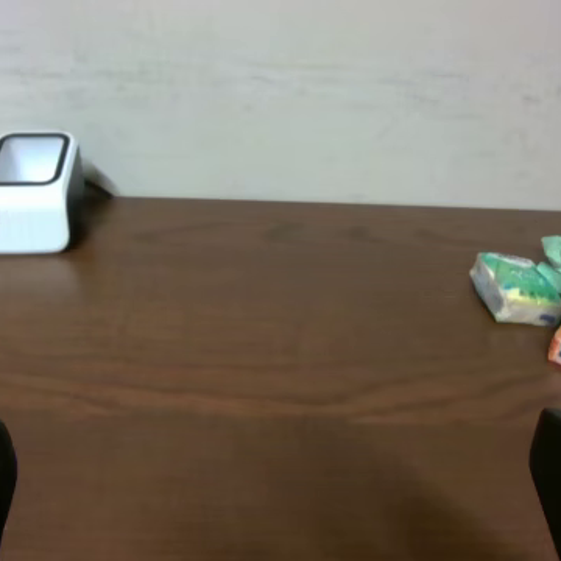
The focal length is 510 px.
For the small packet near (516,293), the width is 6.4 cm.
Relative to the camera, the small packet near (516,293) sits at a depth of 40.6 cm.
